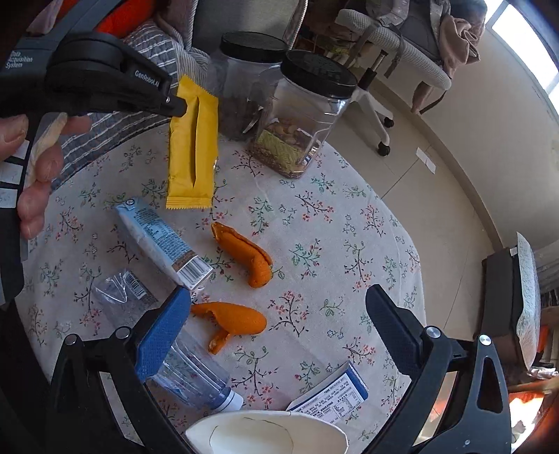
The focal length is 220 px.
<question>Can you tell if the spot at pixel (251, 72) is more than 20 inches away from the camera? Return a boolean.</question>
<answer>false</answer>
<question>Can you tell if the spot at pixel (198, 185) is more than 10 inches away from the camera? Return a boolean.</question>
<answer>false</answer>
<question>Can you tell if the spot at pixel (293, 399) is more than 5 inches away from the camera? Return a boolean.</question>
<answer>true</answer>
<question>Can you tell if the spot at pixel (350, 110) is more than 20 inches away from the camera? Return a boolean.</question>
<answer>true</answer>
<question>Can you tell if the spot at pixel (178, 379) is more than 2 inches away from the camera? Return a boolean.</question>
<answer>true</answer>
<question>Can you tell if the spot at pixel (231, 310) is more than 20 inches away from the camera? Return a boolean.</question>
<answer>false</answer>
